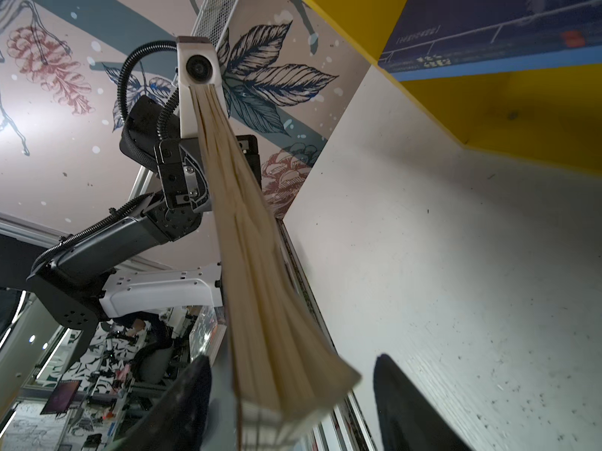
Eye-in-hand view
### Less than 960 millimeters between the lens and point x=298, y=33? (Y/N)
Y

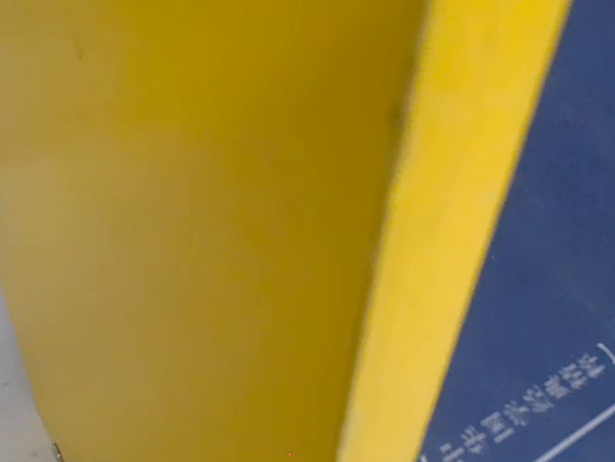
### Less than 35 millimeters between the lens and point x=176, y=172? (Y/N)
N

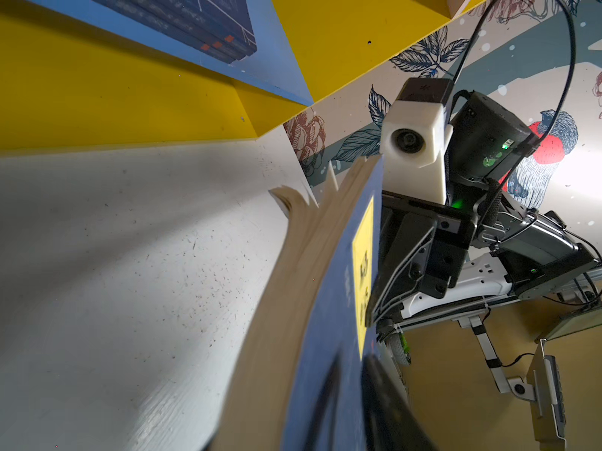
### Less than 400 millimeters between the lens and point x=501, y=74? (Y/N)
N

